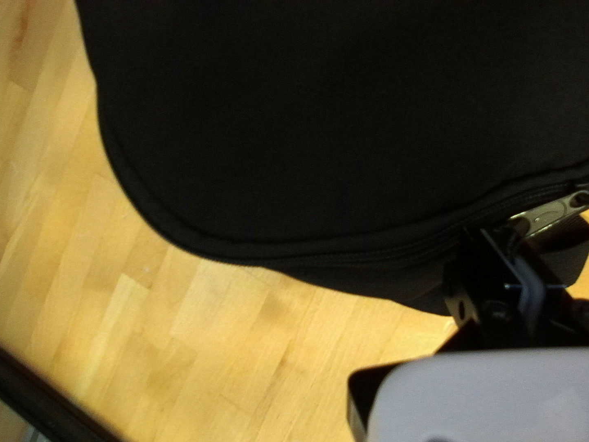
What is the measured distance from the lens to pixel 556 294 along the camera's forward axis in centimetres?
11.5

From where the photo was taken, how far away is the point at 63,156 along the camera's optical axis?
35.4cm

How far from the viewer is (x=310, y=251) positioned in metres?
0.151

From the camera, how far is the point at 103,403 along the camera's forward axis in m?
0.343

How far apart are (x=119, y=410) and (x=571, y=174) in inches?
13.52

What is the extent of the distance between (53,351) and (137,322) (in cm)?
8.7

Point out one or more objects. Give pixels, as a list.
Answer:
- backpack (333, 122)

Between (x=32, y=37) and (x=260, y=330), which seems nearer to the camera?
(x=260, y=330)

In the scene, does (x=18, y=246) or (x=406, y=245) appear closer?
(x=406, y=245)

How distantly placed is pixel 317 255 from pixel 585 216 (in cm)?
17.4

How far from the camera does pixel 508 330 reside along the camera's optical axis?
0.105 meters

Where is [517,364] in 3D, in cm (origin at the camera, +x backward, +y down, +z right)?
(-7.6, 2.6, 4.1)

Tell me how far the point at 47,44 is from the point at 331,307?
309mm

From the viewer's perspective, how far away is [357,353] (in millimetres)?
274

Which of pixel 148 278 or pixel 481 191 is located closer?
pixel 481 191

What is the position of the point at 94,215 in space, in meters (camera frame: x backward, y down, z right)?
(-0.344, -0.004, -0.156)

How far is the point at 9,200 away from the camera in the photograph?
373 millimetres

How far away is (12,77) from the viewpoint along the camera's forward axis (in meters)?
0.372
